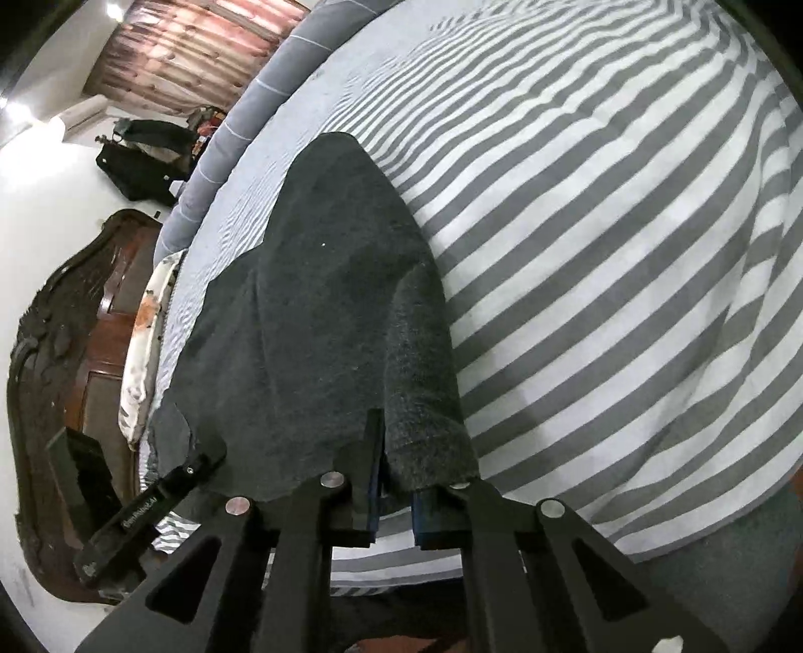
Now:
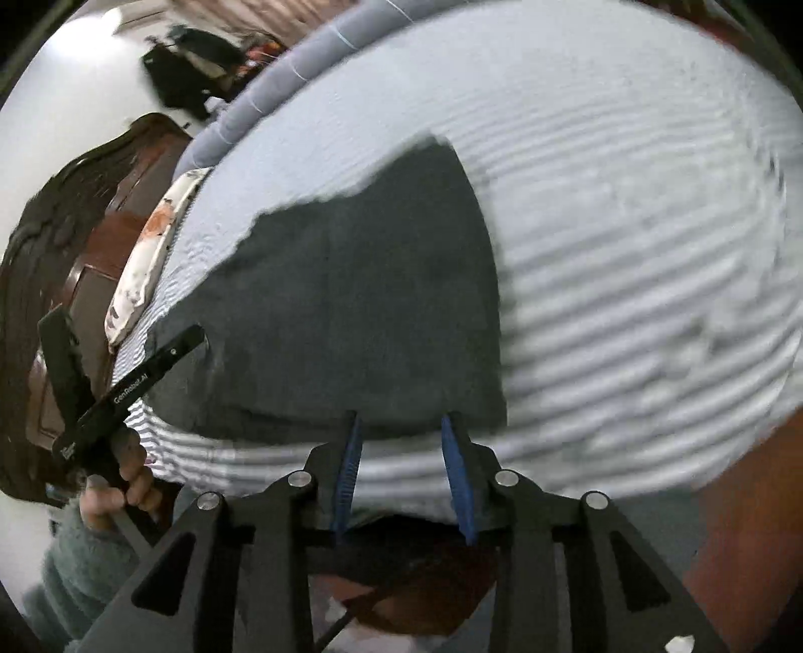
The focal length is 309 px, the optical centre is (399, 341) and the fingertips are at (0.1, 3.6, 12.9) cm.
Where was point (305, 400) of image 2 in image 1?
[266, 485]
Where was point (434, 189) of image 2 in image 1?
[337, 191]
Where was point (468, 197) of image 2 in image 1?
[383, 186]
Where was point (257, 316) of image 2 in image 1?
[216, 396]
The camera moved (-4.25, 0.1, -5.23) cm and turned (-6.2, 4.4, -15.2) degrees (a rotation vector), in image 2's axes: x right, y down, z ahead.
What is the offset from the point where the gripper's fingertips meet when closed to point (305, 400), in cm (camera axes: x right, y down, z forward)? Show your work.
Same point in image 1: (266, 485)
Lens distortion: too large to triangulate
Estimated depth ≈ 20.5 cm
Right of the camera ≈ -6.6 cm
Down from the camera ≈ 4.1 cm
Offset = (right, down, depth) - fingertips = (-6.6, 4.1, 20.5) - (0.1, 3.6, 12.9) = (-6.7, 0.5, 7.6) cm
Between the fingers? no
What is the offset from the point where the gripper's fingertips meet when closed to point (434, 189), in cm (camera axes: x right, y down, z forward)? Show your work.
Same point in image 1: (337, 191)
Lens distortion: significant, but it mostly cancels in the depth
With the camera's turn undone = (337, 191) rotated by (6.2, -4.4, 15.2) degrees = (357, 130)
Parallax in x = 357 - 434 = -77 px
Pixels from centre = 357 - 399 = -42 px
Depth = (focal length · move right - pixels from centre · move ahead) / parallax = (309 · (-4.25) - (-42) · (-5.23)) / (-77) = (-1313.25 - 219.66) / (-77) = -1532.91 / (-77) = 19.9 cm
Right of the camera ≈ 2.5 cm
Down from the camera ≈ -10.7 cm
Offset = (right, down, depth) - fingertips = (2.5, -10.7, 19.9) - (0.1, 3.6, 12.9) = (2.4, -14.3, 7.0) cm
Between the fingers? no
